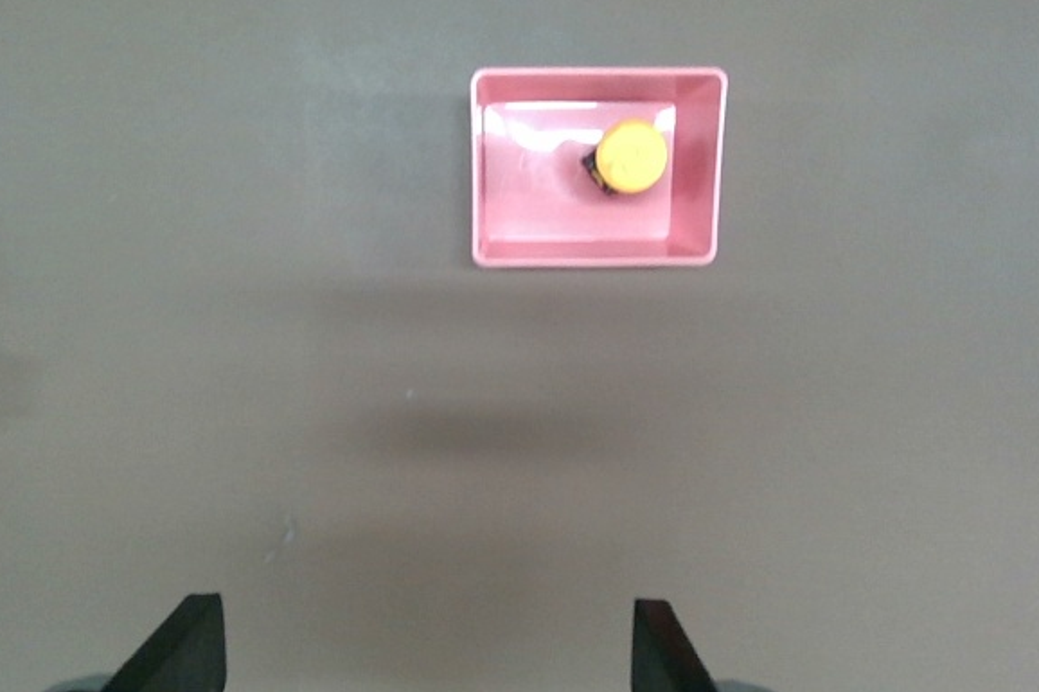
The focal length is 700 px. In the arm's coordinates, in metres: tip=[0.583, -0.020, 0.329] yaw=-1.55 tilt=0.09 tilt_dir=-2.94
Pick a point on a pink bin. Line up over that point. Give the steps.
Pink bin: pixel (541, 216)
Going straight down, the gripper lands at: (452, 351)
Gap right in the image ≈ 0.062 m
Gap up in the image ≈ 0.092 m
Image right, in the arm's axes = (cos(yaw), sin(yaw)) = (cos(-1.55), sin(-1.55)) = (0.021, -1.000)
Image up, in the arm's axes = (-sin(yaw), cos(yaw)) = (1.000, 0.021)
Move = gap right × image right + gap up × image up = 0.062 × (0.021, -1.000) + 0.092 × (1.000, 0.021) = (0.093, -0.060) m
Target = tip + move = (0.583, -0.020) + (0.093, -0.060) = (0.676, -0.080) m
Distance to move = √(0.093² + (-0.060)²) = 0.111 m
Lined up to begin with (within 0.02 m)? 0.111 ≥ 0.02, so no
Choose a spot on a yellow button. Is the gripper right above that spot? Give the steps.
Yellow button: pixel (633, 150)
Going straight down, the gripper lands at: (452, 351)
Gap right in the image ≈ 0.103 m
Gap up in the image ≈ 0.128 m
Image right, in the arm's axes = (cos(yaw), sin(yaw)) = (cos(-1.55), sin(-1.55)) = (0.021, -1.000)
Image up, in the arm's axes = (-sin(yaw), cos(yaw)) = (1.000, 0.021)
Move = gap right × image right + gap up × image up = 0.103 × (0.021, -1.000) + 0.128 × (1.000, 0.021) = (0.130, -0.100) m
Target = tip + move = (0.583, -0.020) + (0.130, -0.100) = (0.713, -0.120) m
Distance to move = √(0.130² + (-0.100)²) = 0.164 m
Lined up (within 0.02 m)? 0.164 ≥ 0.02, so no
